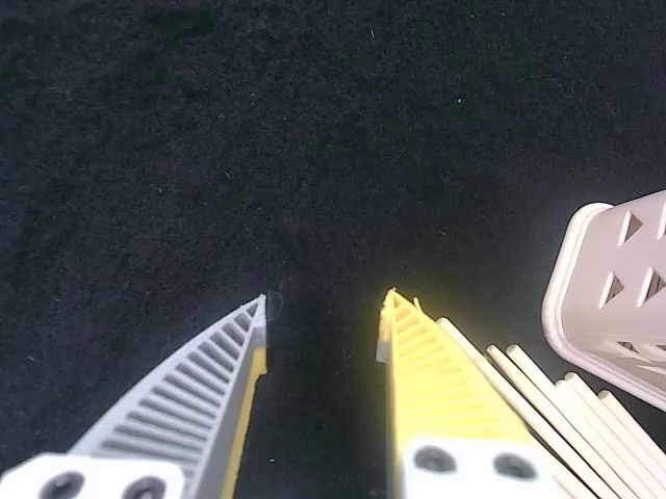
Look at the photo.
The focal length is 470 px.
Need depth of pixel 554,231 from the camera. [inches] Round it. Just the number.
8
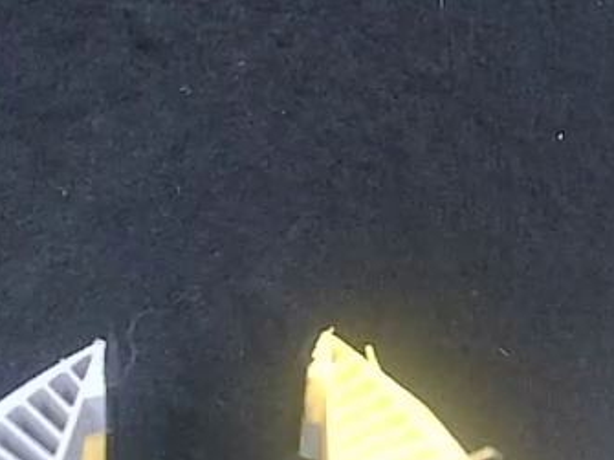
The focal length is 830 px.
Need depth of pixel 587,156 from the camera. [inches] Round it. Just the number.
9
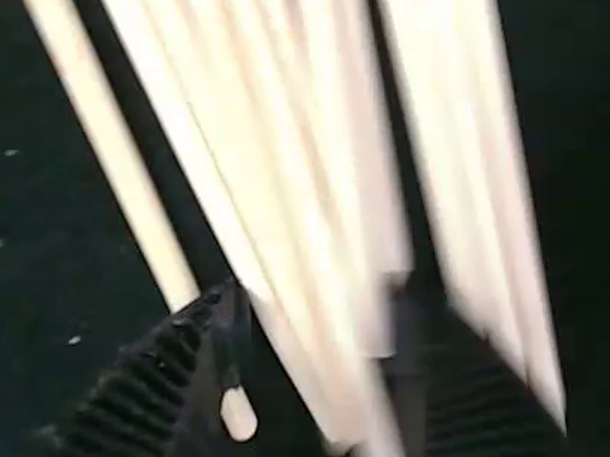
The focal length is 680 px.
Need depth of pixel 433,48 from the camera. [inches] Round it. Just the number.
4
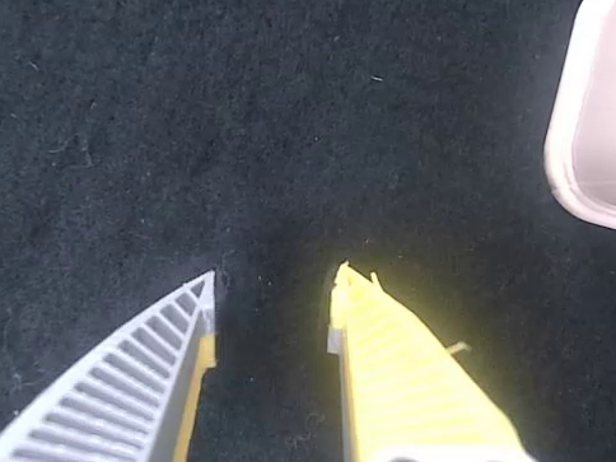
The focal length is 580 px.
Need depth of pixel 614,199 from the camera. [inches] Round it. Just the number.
6
